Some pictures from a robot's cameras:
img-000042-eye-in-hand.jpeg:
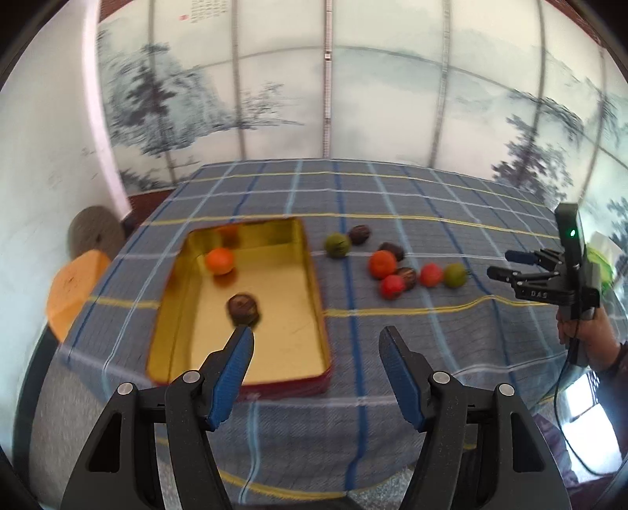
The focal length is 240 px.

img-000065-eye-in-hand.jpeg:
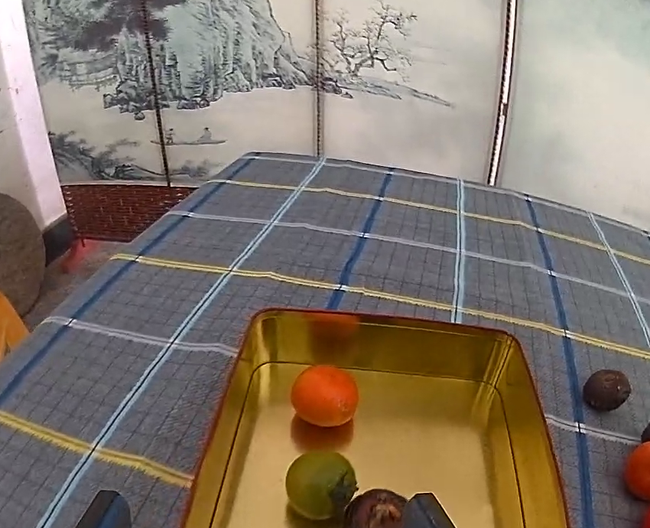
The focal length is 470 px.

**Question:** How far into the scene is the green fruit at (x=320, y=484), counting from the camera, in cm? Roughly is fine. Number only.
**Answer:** 21

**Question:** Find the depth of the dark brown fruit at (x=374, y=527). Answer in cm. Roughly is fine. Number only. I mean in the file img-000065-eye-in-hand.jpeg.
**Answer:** 20

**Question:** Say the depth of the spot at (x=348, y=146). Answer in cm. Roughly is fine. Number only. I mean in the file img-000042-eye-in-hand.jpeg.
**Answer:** 96

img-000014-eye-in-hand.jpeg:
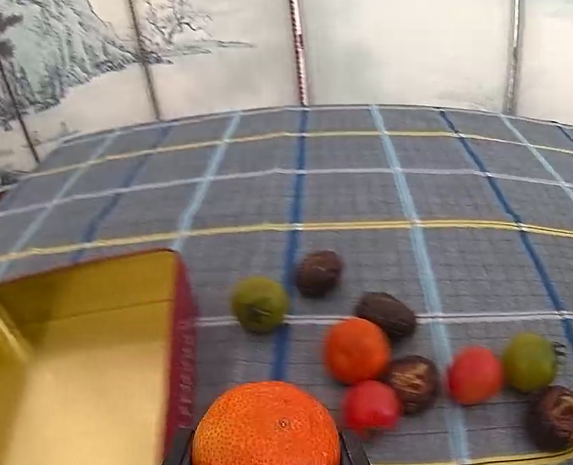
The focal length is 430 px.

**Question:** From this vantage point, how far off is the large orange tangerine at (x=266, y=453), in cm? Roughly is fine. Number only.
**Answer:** 9

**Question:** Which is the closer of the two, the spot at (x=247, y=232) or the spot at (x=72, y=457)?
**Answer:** spot at (x=72, y=457)

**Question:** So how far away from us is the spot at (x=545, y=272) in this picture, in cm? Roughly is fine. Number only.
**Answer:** 30

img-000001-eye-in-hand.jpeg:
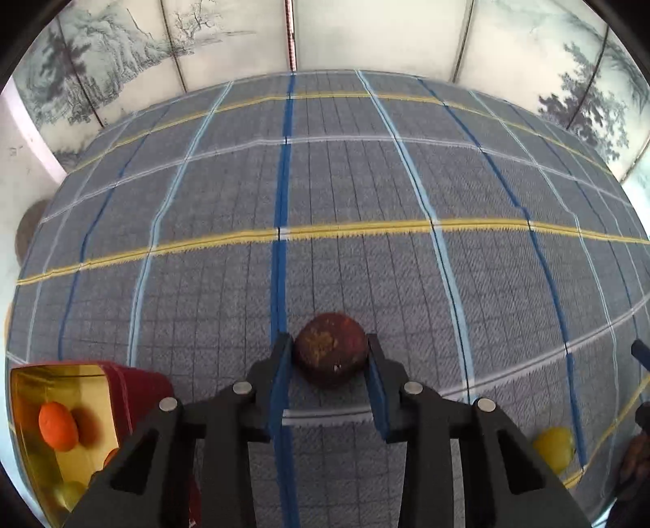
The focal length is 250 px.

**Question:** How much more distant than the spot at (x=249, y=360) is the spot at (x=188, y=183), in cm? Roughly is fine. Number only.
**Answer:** 6

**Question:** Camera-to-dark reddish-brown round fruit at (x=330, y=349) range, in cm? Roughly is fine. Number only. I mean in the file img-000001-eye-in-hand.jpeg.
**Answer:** 11

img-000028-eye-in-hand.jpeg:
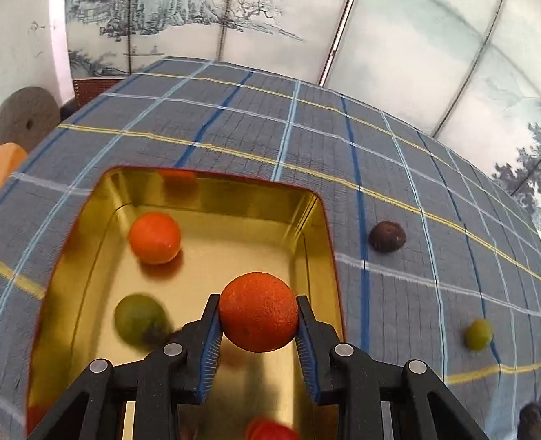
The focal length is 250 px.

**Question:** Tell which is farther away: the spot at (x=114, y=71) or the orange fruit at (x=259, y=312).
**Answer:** spot at (x=114, y=71)

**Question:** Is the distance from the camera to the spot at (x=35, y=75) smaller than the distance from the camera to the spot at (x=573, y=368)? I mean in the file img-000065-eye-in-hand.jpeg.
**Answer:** Nope

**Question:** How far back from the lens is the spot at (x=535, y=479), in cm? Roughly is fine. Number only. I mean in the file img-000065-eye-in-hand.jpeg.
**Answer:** 22

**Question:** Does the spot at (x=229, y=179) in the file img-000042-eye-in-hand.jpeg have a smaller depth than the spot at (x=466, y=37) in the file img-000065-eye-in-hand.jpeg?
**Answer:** Yep

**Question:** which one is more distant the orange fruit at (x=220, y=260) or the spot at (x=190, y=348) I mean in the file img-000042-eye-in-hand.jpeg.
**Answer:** orange fruit at (x=220, y=260)

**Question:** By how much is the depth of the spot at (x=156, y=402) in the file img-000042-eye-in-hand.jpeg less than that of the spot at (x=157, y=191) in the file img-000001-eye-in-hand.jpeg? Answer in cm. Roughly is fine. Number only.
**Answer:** 12

